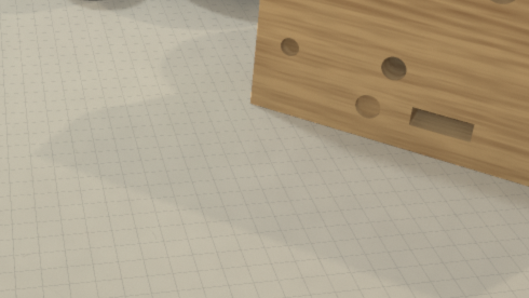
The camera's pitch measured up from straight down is 58°.
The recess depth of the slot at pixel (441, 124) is 1.6 centimetres.
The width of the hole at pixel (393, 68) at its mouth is 1.2 centimetres.
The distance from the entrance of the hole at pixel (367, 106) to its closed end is 0.3 centimetres.
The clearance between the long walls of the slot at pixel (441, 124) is 0.9 centimetres.
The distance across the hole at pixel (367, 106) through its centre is 1.2 centimetres.
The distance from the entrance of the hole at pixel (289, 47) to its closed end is 0.6 centimetres.
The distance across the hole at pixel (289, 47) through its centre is 0.9 centimetres.
